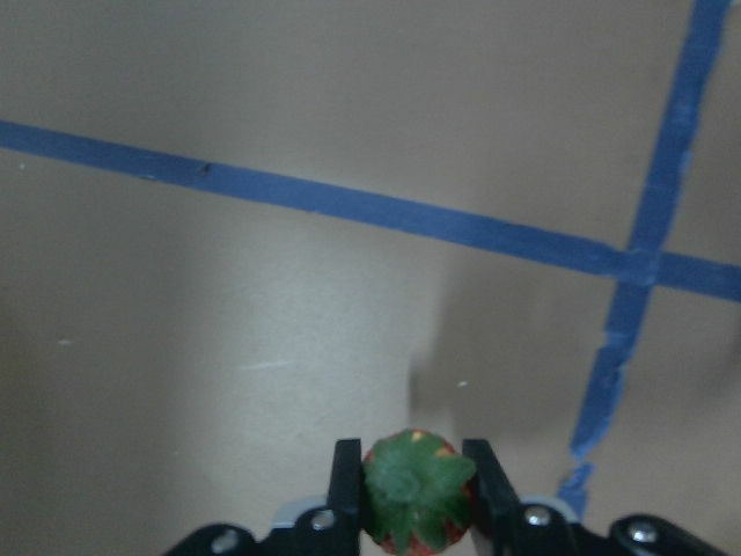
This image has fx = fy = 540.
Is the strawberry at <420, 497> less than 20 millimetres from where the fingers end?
No.

